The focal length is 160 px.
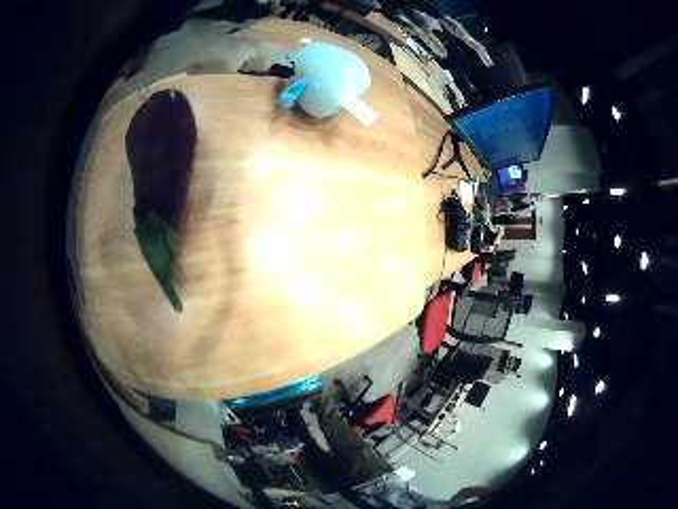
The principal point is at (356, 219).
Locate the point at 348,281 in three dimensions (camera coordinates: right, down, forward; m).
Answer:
(-0.009, 0.077, 0.239)

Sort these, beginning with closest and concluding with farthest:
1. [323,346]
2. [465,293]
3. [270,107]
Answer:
[270,107] < [323,346] < [465,293]

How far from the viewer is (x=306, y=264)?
0.200m

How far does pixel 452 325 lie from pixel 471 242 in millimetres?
922

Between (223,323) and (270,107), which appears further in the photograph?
(270,107)

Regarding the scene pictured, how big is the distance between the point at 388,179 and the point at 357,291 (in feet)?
0.695

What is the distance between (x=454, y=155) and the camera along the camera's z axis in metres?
0.639

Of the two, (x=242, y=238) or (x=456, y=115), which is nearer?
(x=242, y=238)

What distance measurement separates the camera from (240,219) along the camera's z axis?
6.07 inches

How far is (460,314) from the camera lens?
2048 millimetres

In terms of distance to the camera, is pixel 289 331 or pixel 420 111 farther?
pixel 420 111

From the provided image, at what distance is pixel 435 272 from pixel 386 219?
345 millimetres

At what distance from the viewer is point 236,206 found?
0.151 m

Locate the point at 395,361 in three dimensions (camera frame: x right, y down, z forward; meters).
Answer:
(0.489, 1.554, 1.527)

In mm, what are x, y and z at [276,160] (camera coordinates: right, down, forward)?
(-97, -88, 176)

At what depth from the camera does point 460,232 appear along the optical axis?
0.510 metres

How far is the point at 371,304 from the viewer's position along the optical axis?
0.268 meters

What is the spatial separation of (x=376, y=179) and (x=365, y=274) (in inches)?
6.54

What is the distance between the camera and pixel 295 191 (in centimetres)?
19.2

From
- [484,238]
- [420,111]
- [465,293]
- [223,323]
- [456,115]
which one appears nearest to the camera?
[223,323]

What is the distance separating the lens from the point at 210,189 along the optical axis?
13.2 centimetres

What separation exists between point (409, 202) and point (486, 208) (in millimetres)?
1080

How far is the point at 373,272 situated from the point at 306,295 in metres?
0.122
